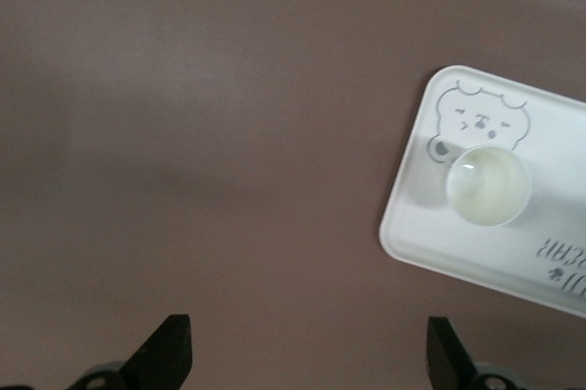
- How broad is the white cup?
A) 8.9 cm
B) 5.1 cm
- A
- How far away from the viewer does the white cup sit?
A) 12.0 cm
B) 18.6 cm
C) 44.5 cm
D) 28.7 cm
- C
